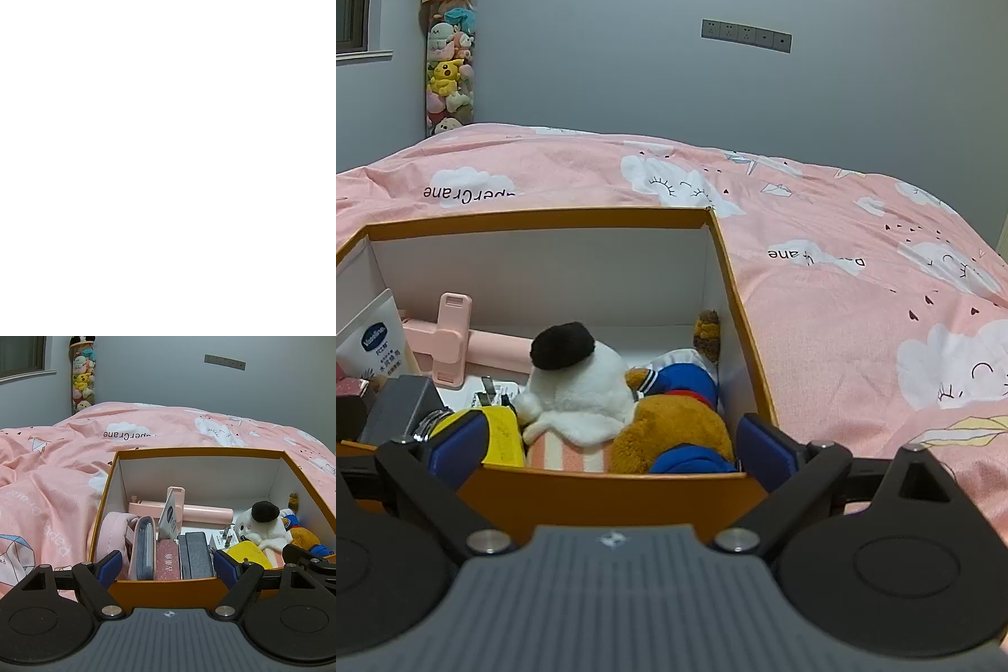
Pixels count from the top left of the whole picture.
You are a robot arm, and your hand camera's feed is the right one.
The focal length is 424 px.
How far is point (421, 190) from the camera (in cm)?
63.7
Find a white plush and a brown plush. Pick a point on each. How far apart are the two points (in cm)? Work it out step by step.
White plush: pixel (585, 390), depth ~ 21.5 cm
Brown plush: pixel (672, 429), depth ~ 19.4 cm
Offset in the image plane ~ 4.5 cm
Depth offset = 21.5 - 19.4 = 2.1 cm
Distance = sqrt(offset in the image plane**2 + depth offset**2) = sqrt(4.5**2 + 2.1**2) = 5.0 cm
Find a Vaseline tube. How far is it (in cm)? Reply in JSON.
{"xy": [374, 341], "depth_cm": 23.6}
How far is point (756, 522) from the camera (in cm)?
6.1
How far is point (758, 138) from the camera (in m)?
1.84
